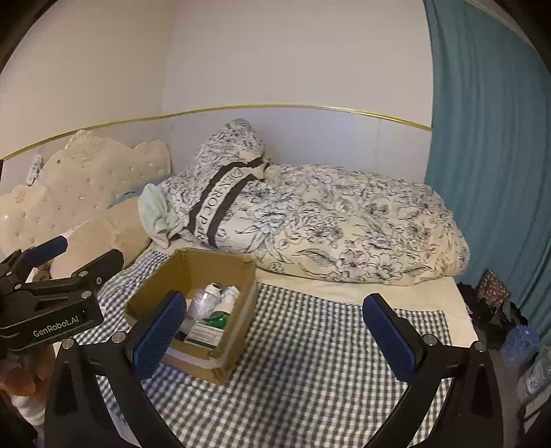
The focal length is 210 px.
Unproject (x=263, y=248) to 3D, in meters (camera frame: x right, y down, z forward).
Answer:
(-0.036, 0.052, 0.659)

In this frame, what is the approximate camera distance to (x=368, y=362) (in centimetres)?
39.1

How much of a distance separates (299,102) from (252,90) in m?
0.338

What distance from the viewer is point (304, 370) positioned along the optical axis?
390mm

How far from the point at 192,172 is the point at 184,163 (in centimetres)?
78.7

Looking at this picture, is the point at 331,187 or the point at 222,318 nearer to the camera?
the point at 222,318

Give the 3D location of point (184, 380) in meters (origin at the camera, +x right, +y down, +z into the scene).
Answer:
(-0.196, 0.319, 0.345)

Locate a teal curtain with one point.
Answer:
(489,155)

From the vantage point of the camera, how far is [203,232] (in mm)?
702

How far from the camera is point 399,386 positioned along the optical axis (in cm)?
31.5

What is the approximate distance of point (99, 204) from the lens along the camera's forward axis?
1056 millimetres

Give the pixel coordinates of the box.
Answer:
(186, 272)

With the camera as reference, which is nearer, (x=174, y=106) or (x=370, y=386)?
(x=370, y=386)

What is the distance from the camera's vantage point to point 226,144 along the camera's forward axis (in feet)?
3.092

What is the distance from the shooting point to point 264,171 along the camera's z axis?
1033 millimetres

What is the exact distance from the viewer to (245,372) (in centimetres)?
37.9

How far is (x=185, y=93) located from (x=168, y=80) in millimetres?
293

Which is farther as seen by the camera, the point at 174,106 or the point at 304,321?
the point at 174,106

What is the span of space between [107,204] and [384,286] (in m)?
1.631
